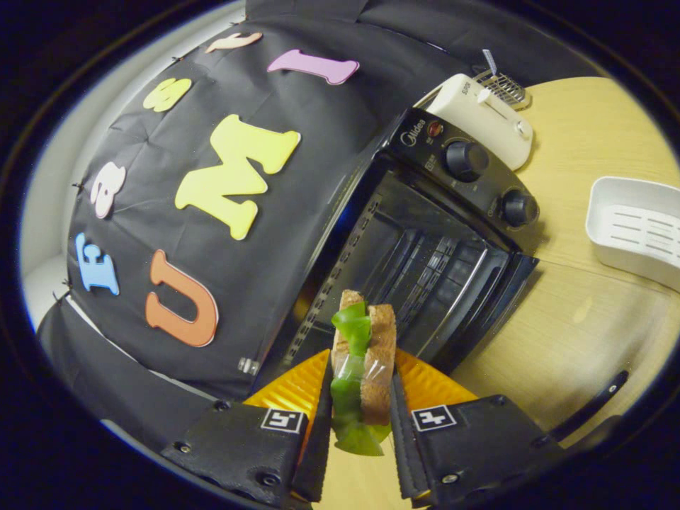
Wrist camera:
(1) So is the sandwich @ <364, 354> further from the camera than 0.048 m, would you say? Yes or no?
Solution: yes
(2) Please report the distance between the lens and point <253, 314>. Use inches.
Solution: about 24.3 in
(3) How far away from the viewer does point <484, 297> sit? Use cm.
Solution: about 17.8 cm
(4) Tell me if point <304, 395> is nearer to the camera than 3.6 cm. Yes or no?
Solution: no
